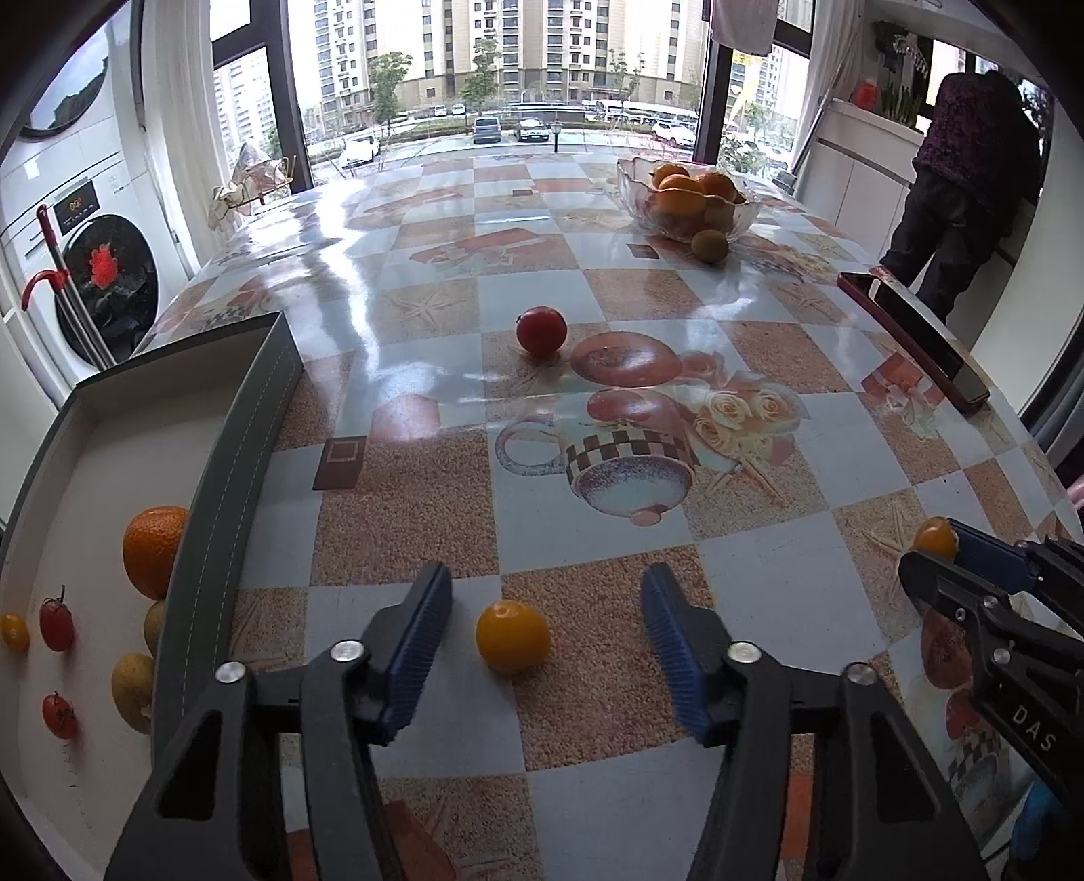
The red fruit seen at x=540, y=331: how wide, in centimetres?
2.3 cm.
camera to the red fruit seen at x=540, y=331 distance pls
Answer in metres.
0.179 m.
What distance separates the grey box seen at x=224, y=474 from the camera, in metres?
0.115 m.
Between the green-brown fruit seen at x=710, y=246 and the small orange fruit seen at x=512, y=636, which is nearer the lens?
The small orange fruit.
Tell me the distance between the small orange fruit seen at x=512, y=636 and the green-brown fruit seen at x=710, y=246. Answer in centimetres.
28.3 cm.
